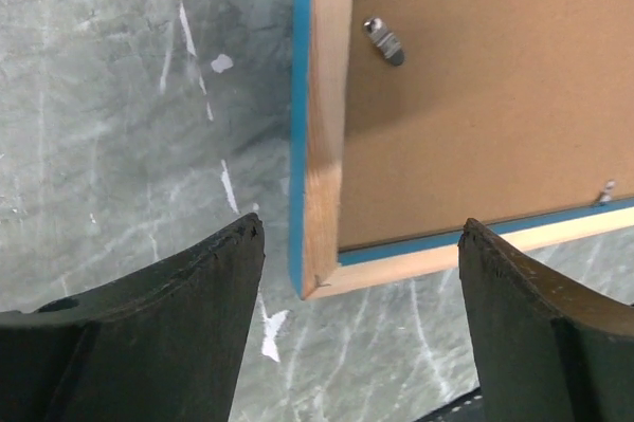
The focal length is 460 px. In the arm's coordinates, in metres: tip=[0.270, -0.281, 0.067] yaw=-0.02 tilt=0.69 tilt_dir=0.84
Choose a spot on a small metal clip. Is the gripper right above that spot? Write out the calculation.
Small metal clip: at (385, 40)
Going straight down, the gripper lands at: (322, 185)
Offset right in the picture ≈ 0.031 m
Offset up in the picture ≈ 0.052 m
Picture right, in the arm's axes = (cos(yaw), sin(yaw)) = (cos(-0.02), sin(-0.02)) = (1.000, -0.020)
Picture up, in the arm's axes = (-sin(yaw), cos(yaw)) = (0.020, 1.000)
Move = offset right × picture right + offset up × picture up = 0.031 × (1.000, -0.020) + 0.052 × (0.020, 1.000) = (0.032, 0.051) m
Target = tip + move = (0.270, -0.281) + (0.032, 0.051) = (0.302, -0.230) m
Length of the move = √(0.032² + 0.051²) = 0.060 m
Lined up (within 0.02 m)? 0.060 ≥ 0.02, so no
